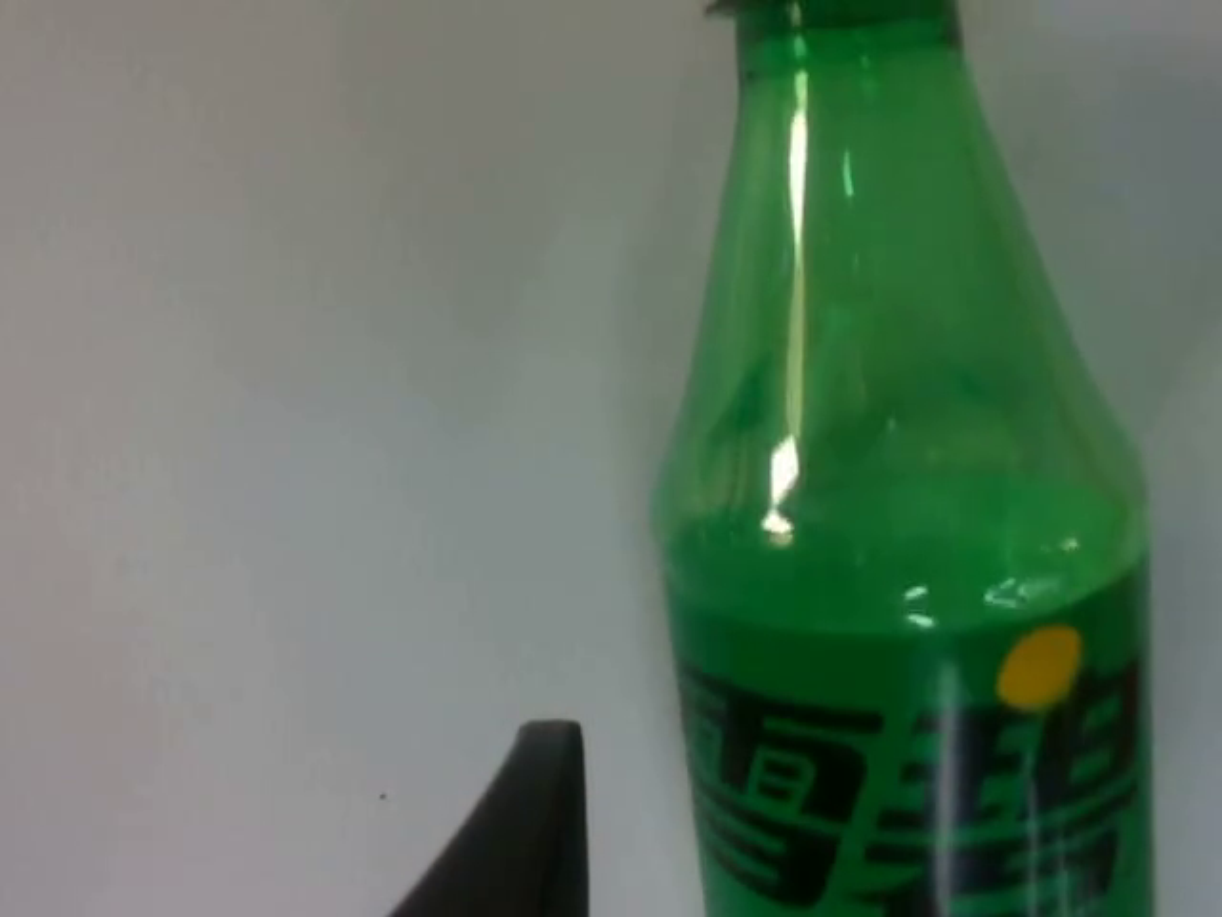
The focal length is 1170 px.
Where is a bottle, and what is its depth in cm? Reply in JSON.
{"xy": [902, 715], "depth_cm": 14.2}
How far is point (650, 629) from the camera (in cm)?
18.5
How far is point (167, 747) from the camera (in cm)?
18.9
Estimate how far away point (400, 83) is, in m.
0.16
